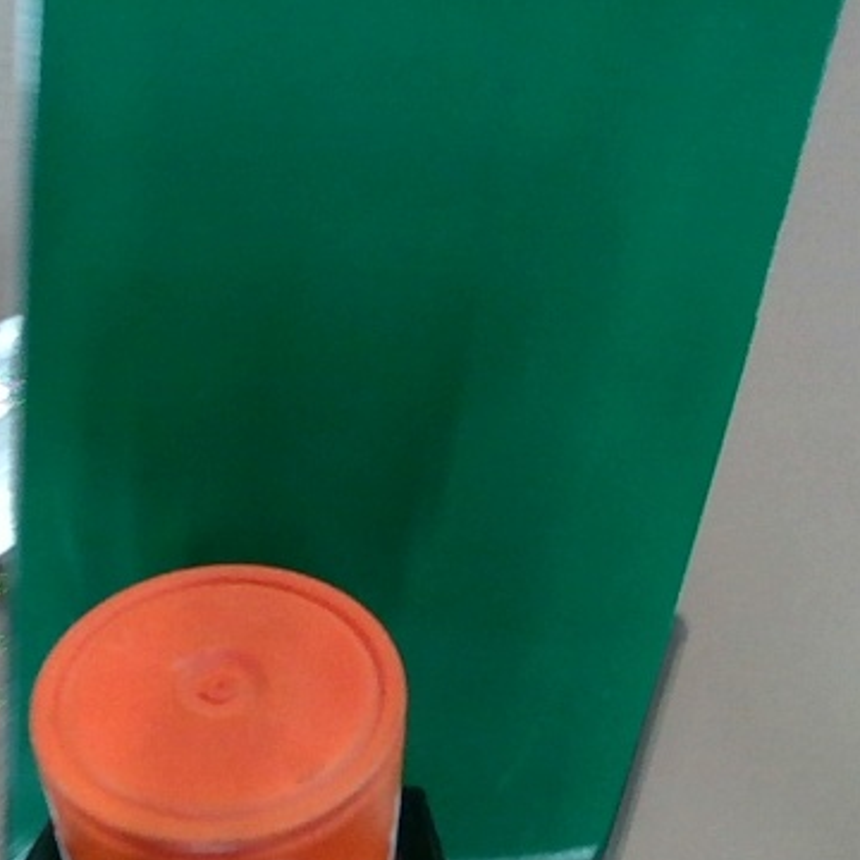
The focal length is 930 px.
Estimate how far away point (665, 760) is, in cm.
32.2
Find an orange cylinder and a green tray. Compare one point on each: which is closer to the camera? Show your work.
Orange cylinder: pixel (218, 710), depth: about 10.7 cm
Green tray: pixel (409, 192), depth: about 17.2 cm
Comparison: 10.7 < 17.2
Closer: orange cylinder
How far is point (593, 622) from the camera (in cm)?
21.0
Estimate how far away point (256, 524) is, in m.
0.190
